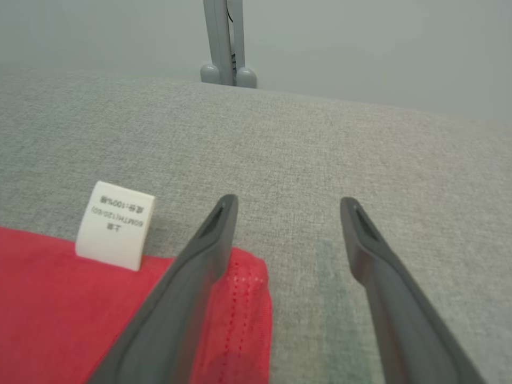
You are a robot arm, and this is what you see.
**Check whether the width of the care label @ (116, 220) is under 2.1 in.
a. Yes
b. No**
a

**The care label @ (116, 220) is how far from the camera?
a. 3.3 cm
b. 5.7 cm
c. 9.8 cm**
c

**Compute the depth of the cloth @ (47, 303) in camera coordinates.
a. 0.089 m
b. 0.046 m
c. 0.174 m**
a

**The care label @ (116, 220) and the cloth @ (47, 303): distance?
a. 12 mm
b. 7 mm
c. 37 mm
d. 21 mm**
c

